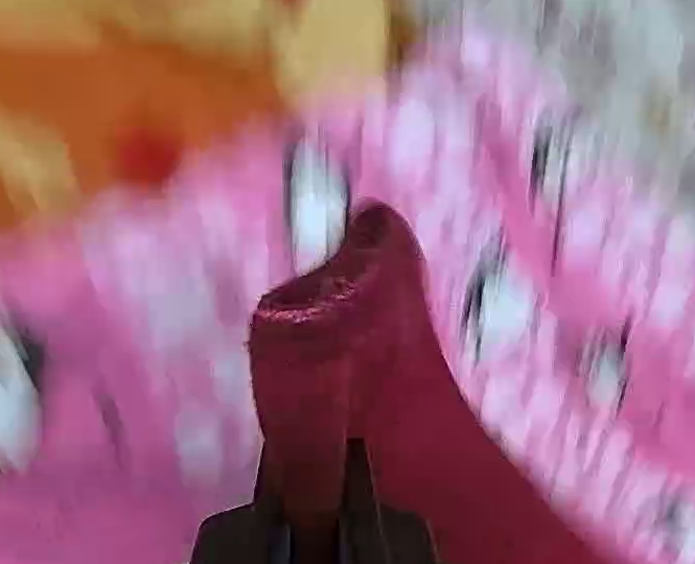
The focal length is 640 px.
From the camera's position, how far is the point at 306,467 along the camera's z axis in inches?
3.88

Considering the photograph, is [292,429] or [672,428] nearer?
[292,429]

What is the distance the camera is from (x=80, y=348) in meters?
0.15

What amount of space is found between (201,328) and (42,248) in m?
0.05

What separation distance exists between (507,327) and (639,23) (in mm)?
230

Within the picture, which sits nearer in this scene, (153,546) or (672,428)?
(153,546)

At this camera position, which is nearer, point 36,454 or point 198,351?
point 36,454

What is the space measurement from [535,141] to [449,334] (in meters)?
0.13

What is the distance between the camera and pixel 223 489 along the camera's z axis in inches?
6.66

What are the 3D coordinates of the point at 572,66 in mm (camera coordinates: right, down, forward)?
(138, -132, 362)

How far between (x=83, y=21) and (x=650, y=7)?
1.128ft

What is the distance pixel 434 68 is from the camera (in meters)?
0.35

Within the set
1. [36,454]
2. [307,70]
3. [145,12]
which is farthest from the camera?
[307,70]

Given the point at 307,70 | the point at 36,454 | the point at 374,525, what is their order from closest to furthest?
1. the point at 374,525
2. the point at 36,454
3. the point at 307,70

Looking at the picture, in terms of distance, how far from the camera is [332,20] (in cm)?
30.9

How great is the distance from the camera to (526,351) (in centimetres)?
30.2

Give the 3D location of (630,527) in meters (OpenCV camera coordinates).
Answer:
(0.133, 0.113, 0.263)

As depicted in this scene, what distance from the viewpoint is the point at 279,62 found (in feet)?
0.87

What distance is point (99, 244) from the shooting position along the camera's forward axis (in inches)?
6.81

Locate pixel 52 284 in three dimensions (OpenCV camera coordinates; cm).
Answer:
(-7.7, 0.1, 15.7)

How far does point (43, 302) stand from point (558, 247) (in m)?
0.26

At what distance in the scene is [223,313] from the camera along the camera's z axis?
187 millimetres

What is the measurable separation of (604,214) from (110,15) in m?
0.26
